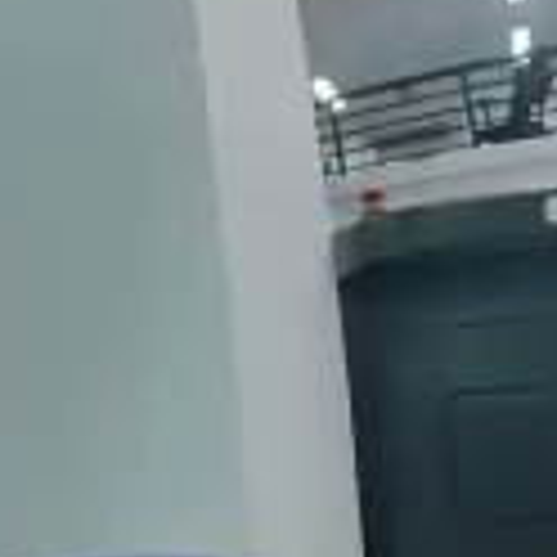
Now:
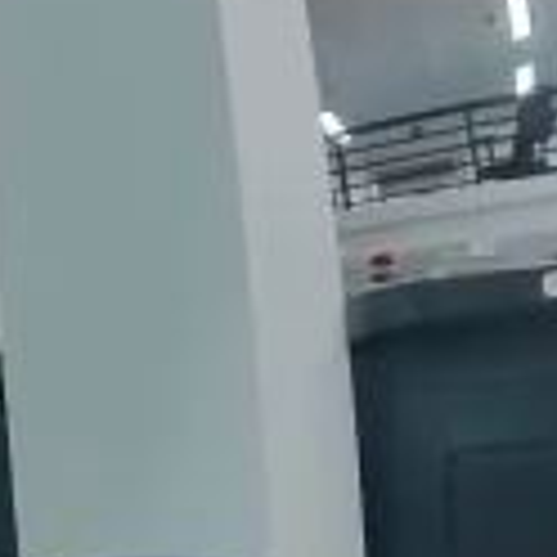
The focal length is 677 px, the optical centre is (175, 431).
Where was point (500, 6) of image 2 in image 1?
out of view
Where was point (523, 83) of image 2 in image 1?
[519, 45]
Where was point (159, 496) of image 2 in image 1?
[124, 437]
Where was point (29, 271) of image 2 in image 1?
out of view
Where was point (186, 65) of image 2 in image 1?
out of view
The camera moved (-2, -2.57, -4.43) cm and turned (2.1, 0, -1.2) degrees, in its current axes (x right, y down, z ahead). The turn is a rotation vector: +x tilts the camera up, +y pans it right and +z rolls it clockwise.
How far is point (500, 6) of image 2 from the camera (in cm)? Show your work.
Same point in image 1: out of view, so can't triangulate
Estimated depth ≈ 470.4 cm
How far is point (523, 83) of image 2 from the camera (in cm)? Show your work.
Same point in image 1: (519, 45)
Lens distortion: too large to triangulate
Estimated depth ≈ 512.5 cm
